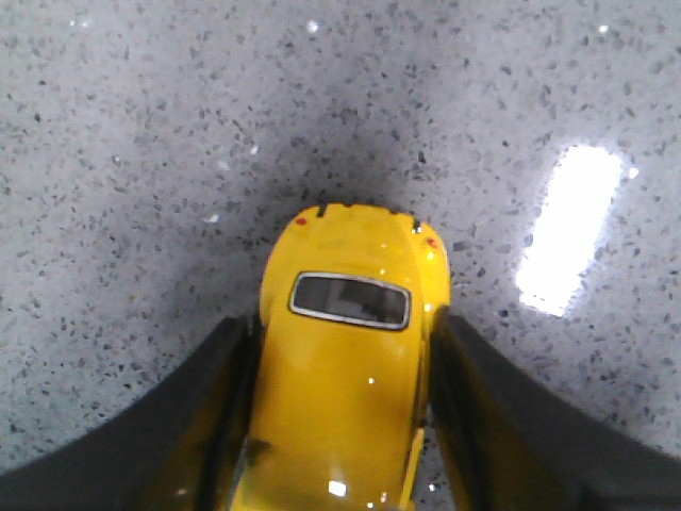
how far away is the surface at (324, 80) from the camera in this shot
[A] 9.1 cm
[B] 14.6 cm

B

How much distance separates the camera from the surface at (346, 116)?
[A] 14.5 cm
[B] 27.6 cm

A

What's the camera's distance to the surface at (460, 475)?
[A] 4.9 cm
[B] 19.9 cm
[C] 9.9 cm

C

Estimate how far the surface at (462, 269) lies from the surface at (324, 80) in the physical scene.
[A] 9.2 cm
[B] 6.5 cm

B

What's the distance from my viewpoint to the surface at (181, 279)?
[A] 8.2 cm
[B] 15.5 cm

B

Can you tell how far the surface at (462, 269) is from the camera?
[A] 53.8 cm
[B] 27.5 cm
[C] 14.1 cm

C

